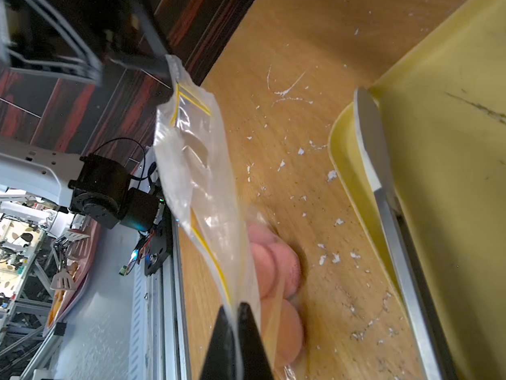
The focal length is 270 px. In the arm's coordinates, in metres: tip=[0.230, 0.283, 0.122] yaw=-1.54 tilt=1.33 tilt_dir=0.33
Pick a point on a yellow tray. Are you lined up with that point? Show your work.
Yellow tray: at (495, 100)
Where the gripper would land if lowered vertically: (387, 359)
Error right in the picture ≈ 0.107 m
Error up in the picture ≈ 0.106 m
Picture right, in the arm's axes = (cos(yaw), sin(yaw)) = (cos(-1.54), sin(-1.54)) = (0.031, -1.000)
Picture up, in the arm's axes = (-sin(yaw), cos(yaw)) = (1.000, 0.031)
Move = error right × picture right + error up × picture up = 0.107 × (0.031, -1.000) + 0.106 × (1.000, 0.031) = (0.109, -0.104) m
Goal = tip + move = (0.230, 0.283) + (0.109, -0.104) = (0.339, 0.179) m
Distance to move = √(0.109² + (-0.104)²) = 0.151 m
Lined up (within 0.02 m)? 0.151 ≥ 0.02, so no
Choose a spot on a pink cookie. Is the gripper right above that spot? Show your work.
Pink cookie: at (287, 262)
Where the gripper would land if lowered vertically: (387, 359)
Error right in the picture ≈ -0.050 m
Error up in the picture ≈ 0.064 m
Picture right, in the arm's axes = (cos(yaw), sin(yaw)) = (cos(-1.54), sin(-1.54)) = (0.031, -1.000)
Picture up, in the arm's axes = (-sin(yaw), cos(yaw)) = (1.000, 0.031)
Move = error right × picture right + error up × picture up = -0.050 × (0.031, -1.000) + 0.064 × (1.000, 0.031) = (0.062, 0.052) m
Goal = tip + move = (0.230, 0.283) + (0.062, 0.052) = (0.292, 0.335) m
Distance to move = √(0.062² + 0.052²) = 0.081 m
Lined up (within 0.02 m)? 0.081 ≥ 0.02, so no
